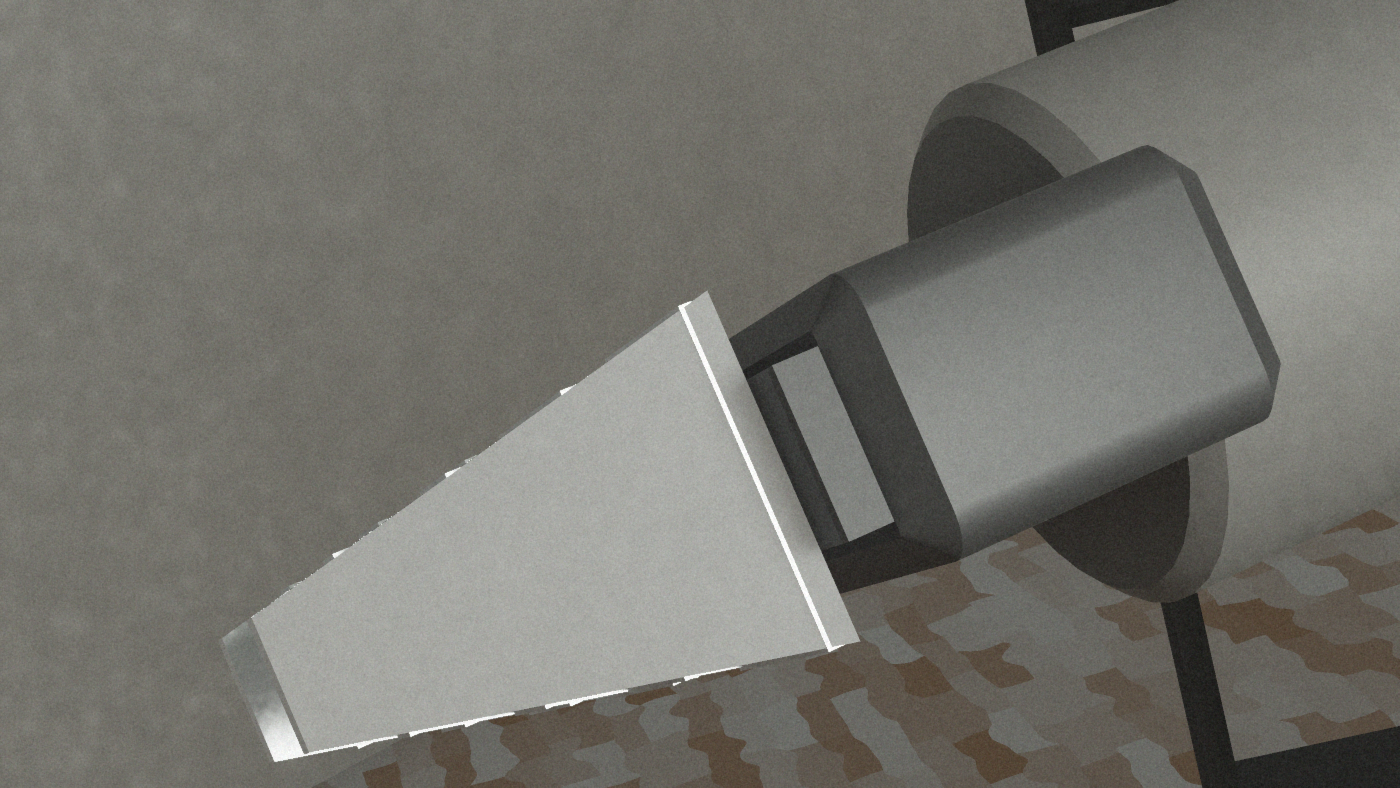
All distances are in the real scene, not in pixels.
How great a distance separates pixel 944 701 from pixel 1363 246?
301.2cm

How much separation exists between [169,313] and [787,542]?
10.501 ft

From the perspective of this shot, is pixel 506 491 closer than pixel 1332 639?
Yes

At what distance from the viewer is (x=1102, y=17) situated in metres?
1.81

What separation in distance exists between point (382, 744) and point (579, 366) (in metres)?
0.59

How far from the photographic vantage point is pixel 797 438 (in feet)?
0.86

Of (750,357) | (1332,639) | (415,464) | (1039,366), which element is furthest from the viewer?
(415,464)

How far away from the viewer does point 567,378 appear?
380.2 cm

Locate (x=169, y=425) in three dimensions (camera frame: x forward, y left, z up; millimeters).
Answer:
(3403, 652, -39)

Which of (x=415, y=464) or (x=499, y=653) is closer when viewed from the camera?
(x=499, y=653)

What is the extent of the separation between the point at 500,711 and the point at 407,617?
0.01 m

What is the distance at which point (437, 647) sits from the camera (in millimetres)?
277

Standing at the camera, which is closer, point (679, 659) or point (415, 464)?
point (679, 659)

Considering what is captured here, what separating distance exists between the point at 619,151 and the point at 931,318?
3.60 metres

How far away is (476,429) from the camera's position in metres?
3.70

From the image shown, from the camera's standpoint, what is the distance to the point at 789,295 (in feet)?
13.34

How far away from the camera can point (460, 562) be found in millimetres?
276

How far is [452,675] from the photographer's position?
0.908 feet

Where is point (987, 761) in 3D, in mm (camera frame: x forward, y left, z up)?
(3082, -320, -409)

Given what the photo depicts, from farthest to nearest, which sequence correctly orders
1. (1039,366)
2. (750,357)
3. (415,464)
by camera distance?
(415,464)
(750,357)
(1039,366)

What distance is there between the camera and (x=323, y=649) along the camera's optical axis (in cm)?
28.0

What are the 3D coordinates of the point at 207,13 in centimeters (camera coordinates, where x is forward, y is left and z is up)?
(342.2, 60.9, 47.0)

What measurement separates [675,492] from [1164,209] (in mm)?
55
